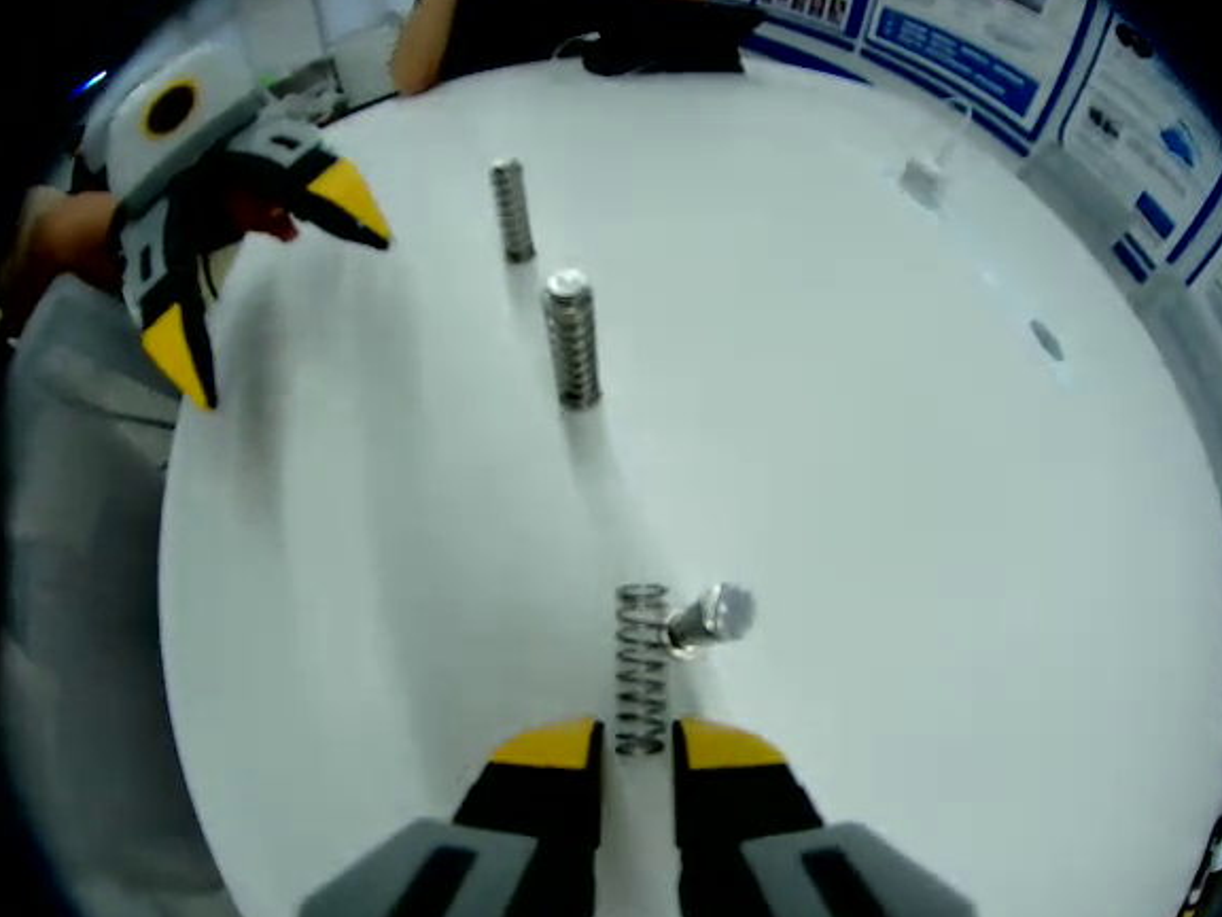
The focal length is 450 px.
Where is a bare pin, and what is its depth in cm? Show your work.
Position in the image: (707, 616)
Endpoints: (706, 591), (716, 643)
Size in the image = sqrt((716 - 706)**2 + (643 - 591)**2) = 53 px
True size ~ 1.0 cm
Distance = focal length * true size / size in the image = 450 * 1.0 / 53 = 8.5 cm
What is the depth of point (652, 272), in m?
0.191
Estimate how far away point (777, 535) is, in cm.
14.8
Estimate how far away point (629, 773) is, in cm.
11.9
